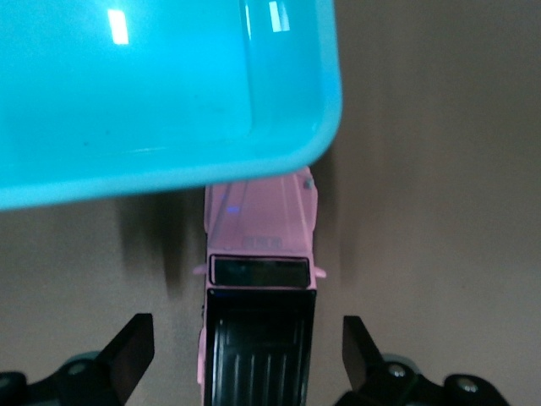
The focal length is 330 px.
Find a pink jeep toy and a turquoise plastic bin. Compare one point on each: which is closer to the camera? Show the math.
Pink jeep toy: pixel (259, 271), depth ≈ 13.1 cm
Turquoise plastic bin: pixel (130, 96), depth ≈ 15.1 cm
Compare the depths: 13.1 < 15.1
Closer to the camera: pink jeep toy
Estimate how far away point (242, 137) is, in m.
0.159
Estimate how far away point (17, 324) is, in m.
0.161
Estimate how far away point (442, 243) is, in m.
0.178
